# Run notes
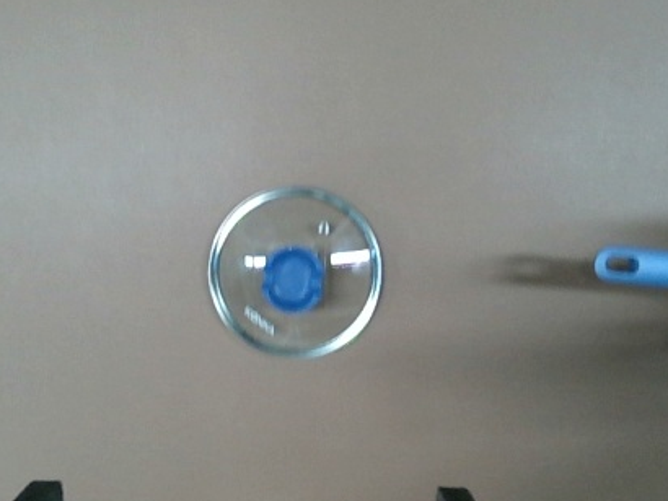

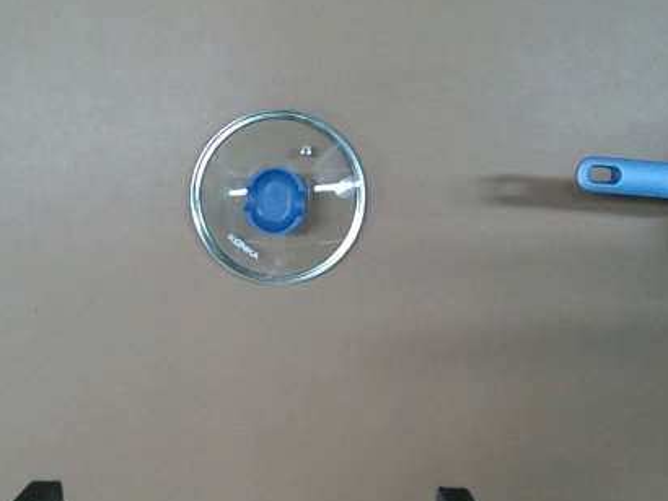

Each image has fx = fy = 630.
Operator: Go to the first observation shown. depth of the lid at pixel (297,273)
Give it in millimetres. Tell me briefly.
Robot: The lid at pixel (297,273) sits about 581 millimeters away.
